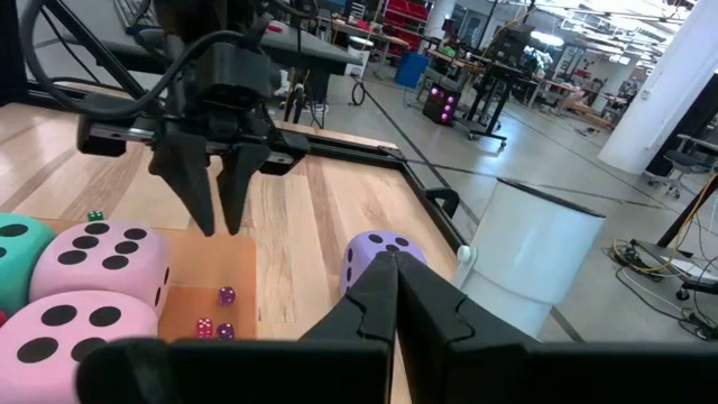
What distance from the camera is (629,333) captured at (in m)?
1.992

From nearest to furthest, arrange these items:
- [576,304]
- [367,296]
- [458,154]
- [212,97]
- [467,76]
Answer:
[367,296]
[212,97]
[576,304]
[458,154]
[467,76]

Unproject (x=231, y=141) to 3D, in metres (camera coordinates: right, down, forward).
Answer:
(-0.113, -0.054, 0.321)

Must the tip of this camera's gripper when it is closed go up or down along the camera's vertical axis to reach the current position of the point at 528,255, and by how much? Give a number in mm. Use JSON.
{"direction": "down", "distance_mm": 30}

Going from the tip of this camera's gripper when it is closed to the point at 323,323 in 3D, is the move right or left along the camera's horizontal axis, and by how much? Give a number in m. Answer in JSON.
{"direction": "left", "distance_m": 0.017}

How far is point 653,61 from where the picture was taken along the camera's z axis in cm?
477.9

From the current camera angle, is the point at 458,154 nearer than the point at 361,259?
No

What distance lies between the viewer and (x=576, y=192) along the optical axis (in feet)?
12.894

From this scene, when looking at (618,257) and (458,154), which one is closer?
(618,257)

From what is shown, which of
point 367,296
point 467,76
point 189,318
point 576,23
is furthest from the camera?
point 576,23

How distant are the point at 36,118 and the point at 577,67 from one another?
6.156 metres

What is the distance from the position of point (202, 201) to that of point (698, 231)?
14.441 feet

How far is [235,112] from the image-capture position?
12.31 inches

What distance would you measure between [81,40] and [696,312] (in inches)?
129.45

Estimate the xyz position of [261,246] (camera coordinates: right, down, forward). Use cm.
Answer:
(-12.7, 5.7, 47.5)

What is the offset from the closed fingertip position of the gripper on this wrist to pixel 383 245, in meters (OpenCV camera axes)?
(0.016, 0.029, 0.298)

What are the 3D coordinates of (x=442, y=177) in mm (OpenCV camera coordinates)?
(725, -219, 3193)

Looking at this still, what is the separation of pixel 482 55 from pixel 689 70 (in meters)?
2.309

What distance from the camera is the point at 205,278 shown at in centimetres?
37.9

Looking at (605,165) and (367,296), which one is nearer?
(367,296)

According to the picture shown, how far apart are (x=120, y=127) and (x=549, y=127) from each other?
6174mm

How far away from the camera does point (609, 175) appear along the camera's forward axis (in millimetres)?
5044

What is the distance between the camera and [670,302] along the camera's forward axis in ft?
7.950

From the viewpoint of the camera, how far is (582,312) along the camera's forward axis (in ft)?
6.725

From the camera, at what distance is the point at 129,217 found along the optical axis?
0.450m

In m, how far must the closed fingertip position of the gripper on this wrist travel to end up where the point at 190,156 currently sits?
0.228

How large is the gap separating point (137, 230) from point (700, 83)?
5.715 meters
